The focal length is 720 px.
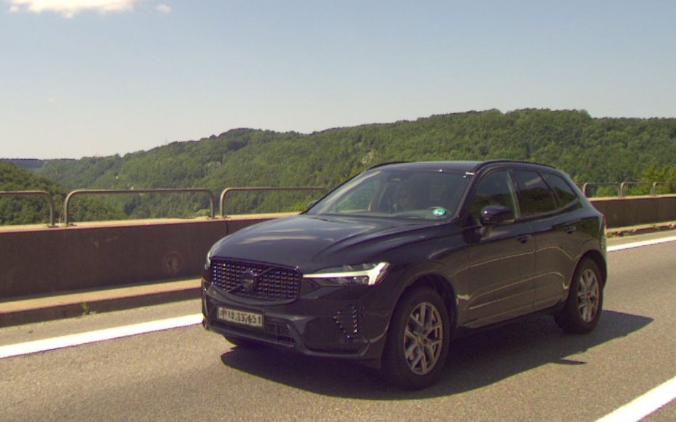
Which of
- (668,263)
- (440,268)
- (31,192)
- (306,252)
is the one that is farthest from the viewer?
(668,263)

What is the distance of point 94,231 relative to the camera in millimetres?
8086

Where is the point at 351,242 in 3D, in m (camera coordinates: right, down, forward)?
(0.08, 0.22, 5.38)

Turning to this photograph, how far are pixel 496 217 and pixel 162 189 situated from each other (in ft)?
14.9

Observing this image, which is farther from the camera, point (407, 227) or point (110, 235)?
point (110, 235)

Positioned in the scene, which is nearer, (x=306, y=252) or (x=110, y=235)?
(x=306, y=252)

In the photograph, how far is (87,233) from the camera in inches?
315

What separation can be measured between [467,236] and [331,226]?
1074 millimetres

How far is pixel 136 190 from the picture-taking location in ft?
28.8

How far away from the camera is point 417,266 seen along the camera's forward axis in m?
5.30

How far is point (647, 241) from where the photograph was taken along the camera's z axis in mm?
17354

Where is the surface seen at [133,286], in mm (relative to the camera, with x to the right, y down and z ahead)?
(-2338, 849, 8127)

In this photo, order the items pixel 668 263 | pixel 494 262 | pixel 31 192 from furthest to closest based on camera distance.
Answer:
pixel 668 263 > pixel 31 192 > pixel 494 262

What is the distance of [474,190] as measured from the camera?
21.1 ft

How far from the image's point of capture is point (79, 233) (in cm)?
793

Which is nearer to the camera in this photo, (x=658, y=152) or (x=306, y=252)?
(x=306, y=252)

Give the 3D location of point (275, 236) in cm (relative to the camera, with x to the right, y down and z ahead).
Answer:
(-49, 19, 571)

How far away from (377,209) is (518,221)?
116cm

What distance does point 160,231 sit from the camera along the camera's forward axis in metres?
8.84

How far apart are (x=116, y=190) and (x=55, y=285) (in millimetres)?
1433

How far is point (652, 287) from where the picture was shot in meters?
10.7

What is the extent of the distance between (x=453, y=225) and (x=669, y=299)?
4.90 m

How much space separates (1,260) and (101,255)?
128 centimetres
